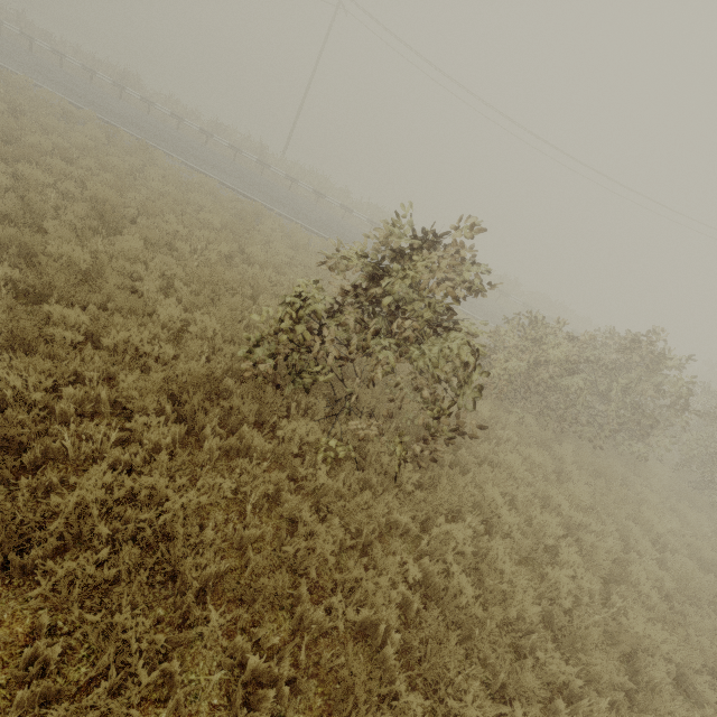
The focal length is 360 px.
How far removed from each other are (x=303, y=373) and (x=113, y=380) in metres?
2.67

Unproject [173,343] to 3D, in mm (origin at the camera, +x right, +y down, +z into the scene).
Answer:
(-3285, -268, 6352)

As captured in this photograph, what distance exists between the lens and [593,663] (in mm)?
4461

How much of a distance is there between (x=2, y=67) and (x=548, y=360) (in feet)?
83.9

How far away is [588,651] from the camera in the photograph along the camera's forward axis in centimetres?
455

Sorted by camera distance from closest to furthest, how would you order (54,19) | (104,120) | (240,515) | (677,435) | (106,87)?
(240,515) → (677,435) → (104,120) → (106,87) → (54,19)

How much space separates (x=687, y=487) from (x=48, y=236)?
55.6 feet

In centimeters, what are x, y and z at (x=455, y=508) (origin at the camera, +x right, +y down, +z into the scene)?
(153, 236, 565)

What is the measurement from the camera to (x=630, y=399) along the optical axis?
9.97m

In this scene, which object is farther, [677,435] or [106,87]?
[106,87]

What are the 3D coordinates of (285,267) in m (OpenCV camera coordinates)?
(-2.23, -2.77, 10.88)

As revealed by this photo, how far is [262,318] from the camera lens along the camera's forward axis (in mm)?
5559

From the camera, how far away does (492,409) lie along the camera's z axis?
30.1 ft

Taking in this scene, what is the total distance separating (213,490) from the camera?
443 centimetres

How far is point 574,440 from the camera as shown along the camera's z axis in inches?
403

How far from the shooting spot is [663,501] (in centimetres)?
939

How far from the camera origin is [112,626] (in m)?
3.02

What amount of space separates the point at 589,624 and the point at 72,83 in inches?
1175

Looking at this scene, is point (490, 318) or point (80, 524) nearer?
point (80, 524)

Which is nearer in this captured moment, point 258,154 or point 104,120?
point 104,120

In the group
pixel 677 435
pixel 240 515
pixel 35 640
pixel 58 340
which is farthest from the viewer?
pixel 677 435

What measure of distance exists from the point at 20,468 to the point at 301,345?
327cm
